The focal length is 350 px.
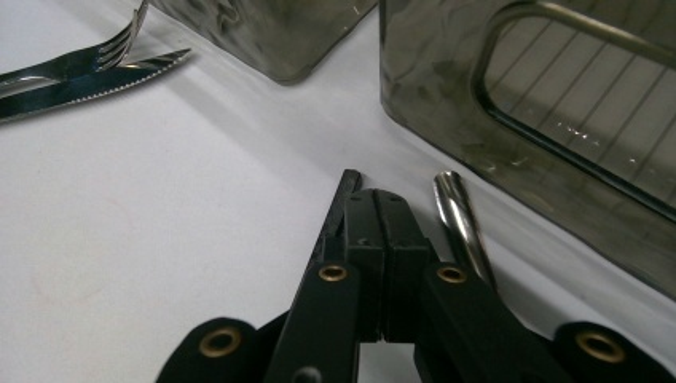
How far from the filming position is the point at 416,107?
10.9 centimetres

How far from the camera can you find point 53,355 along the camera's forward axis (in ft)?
0.366

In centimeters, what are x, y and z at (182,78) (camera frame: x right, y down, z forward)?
(-6.9, -5.0, 15.3)

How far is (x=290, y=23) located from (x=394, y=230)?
8.4cm

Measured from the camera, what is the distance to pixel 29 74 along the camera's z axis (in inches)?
6.36

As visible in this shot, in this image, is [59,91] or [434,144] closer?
[434,144]

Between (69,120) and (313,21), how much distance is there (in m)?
0.119

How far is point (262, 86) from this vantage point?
145 millimetres

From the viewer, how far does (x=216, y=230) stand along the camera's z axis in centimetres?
12.1

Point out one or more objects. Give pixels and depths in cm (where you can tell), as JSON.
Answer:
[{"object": "metal handle", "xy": [456, 211], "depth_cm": 11.1}, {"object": "black chopstick", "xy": [343, 187]}]

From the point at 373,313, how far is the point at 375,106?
0.085 m

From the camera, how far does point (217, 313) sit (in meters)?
0.109

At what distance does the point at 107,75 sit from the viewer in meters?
0.154

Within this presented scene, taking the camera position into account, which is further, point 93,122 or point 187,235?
point 93,122

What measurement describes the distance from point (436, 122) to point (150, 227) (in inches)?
4.16

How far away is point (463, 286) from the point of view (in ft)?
0.207

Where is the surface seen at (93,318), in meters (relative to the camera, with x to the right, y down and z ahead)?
(-0.081, 0.042, 0.114)

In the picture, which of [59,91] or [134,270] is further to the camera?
[59,91]
